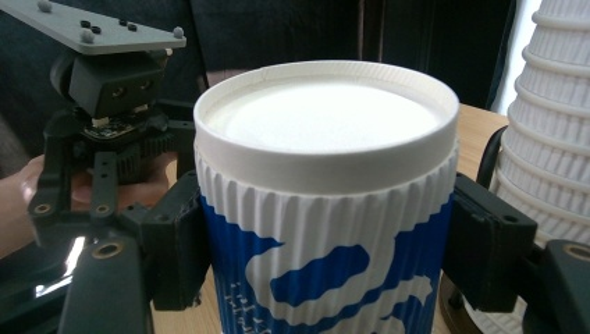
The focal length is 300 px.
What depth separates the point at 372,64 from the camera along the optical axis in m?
0.09

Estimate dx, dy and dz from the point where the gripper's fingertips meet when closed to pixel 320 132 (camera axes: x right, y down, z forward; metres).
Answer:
(-0.003, -0.014, -0.047)

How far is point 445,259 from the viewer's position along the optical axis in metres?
0.08

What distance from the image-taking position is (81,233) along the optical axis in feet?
0.44

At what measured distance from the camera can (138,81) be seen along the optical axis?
0.531ft

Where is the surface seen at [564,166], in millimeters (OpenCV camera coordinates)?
(110, 0, 123)

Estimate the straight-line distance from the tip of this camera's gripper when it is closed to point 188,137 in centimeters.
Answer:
12.1

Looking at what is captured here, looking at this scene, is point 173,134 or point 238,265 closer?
point 238,265

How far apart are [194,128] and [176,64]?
3.392 feet

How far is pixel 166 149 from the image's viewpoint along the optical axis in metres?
0.20

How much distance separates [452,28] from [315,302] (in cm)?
156.3

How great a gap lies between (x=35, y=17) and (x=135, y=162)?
0.264 feet

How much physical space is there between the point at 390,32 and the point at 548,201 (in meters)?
1.47

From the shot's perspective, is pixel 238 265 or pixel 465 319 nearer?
pixel 238 265

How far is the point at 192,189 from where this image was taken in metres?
0.08

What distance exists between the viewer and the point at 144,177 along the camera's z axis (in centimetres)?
20.6

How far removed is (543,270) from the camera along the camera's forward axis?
0.06 m

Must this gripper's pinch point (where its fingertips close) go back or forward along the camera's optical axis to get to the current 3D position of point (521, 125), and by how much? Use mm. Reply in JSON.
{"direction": "forward", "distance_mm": 25}

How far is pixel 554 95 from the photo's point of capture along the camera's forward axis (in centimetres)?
12.0

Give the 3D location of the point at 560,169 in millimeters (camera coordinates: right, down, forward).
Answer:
(110, 1, 124)

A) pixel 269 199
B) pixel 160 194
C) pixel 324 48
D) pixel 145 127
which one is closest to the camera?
pixel 269 199

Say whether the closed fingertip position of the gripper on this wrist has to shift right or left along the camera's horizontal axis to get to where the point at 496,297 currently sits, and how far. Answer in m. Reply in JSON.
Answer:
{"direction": "right", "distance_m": 0.038}

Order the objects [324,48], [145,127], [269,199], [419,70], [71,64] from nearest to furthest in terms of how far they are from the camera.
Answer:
[269,199], [71,64], [145,127], [324,48], [419,70]

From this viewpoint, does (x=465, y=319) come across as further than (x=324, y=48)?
No

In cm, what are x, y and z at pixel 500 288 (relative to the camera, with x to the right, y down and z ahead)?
(4.7, 2.8, 6.9)

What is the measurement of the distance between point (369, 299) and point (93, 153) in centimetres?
16.8

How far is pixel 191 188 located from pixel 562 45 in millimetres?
143
